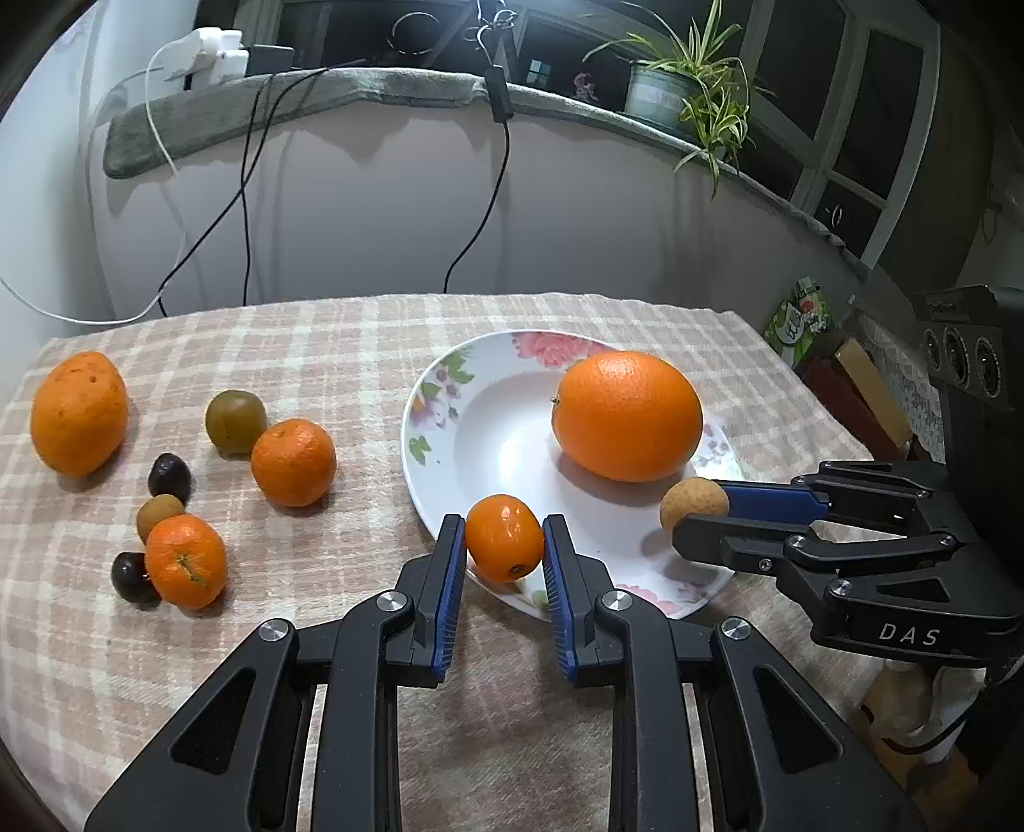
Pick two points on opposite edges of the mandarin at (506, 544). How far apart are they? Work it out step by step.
Actual size ≈ 2.7 cm
Opposite edges: (489, 496), (519, 580)
Size in the image = √((519 - 489)² + (580 - 496)²) = 89 px
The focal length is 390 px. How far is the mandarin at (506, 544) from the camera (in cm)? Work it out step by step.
Distance from the camera = focal length · actual size / size in the image = 390 · 2.7 / 89 = 11.8 cm
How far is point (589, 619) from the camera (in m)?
0.075
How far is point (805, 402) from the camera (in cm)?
33.8
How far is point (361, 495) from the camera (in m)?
0.173
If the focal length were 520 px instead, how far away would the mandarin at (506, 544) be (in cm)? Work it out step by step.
Distance from the camera = focal length · actual size / size in the image = 520 · 2.7 / 89 = 15.8 cm
